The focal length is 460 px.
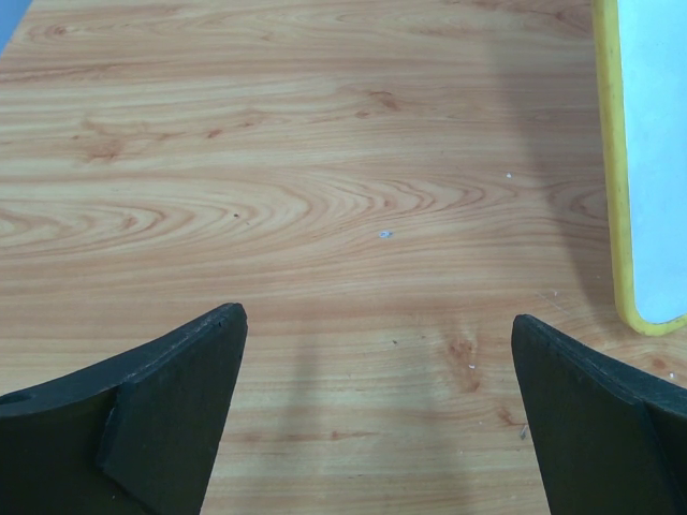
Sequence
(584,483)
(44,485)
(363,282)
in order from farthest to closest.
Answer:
(363,282) > (584,483) > (44,485)

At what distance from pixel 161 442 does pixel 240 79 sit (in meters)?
0.282

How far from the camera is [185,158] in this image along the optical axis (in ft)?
0.964

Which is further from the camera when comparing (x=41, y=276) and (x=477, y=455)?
(x=41, y=276)

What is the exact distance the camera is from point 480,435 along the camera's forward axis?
0.195m

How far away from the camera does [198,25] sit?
1.189 feet

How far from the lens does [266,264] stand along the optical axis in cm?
25.0

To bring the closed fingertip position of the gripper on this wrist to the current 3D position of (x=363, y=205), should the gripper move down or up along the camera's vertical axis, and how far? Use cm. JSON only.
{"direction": "up", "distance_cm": 5.0}

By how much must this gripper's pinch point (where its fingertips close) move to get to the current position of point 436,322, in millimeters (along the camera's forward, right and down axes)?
(75, 34, 12)

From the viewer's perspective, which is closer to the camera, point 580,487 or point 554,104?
point 580,487

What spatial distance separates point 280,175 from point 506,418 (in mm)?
181

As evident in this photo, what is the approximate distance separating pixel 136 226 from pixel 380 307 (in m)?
0.147

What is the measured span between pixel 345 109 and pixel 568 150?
0.465 feet

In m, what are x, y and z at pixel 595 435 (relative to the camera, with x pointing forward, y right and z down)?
(0.086, 0.049, 0.035)

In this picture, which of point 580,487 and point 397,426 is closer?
point 580,487

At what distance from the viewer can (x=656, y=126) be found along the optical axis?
5.88 inches

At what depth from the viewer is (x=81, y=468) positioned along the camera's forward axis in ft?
0.232

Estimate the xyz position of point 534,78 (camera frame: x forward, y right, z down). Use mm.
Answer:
(302, 128, -120)

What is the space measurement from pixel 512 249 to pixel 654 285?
0.243 ft

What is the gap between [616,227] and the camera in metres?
0.164

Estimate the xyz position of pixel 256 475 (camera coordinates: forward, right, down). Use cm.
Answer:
(19.8, -3.7, 9.3)

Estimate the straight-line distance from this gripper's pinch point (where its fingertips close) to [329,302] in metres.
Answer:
0.088

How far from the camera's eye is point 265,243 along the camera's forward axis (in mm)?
257

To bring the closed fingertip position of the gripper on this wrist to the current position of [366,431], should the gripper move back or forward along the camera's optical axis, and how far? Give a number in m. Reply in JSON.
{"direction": "forward", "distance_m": 0.053}

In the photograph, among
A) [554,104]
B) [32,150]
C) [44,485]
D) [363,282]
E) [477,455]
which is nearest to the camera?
[44,485]

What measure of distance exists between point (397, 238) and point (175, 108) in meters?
0.179

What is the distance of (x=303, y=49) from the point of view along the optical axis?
1.105 ft
